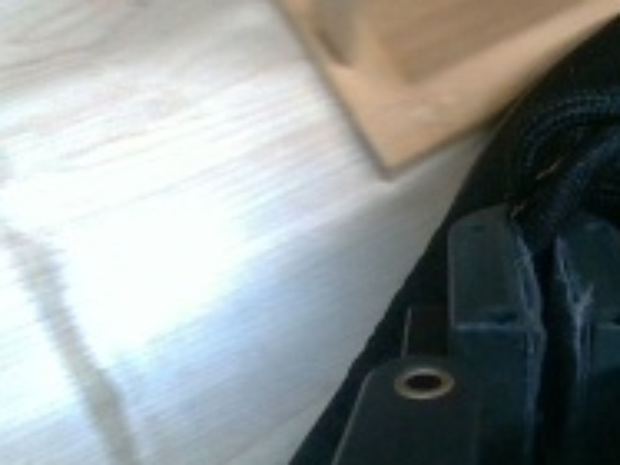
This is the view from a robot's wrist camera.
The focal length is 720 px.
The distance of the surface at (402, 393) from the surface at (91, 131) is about 19 cm.
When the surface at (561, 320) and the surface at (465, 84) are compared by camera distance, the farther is the surface at (465, 84).
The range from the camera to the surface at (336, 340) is 21 cm.
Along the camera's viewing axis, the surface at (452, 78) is 22 cm out.
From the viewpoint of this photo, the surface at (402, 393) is 7 cm away.
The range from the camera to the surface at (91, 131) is 24 cm.
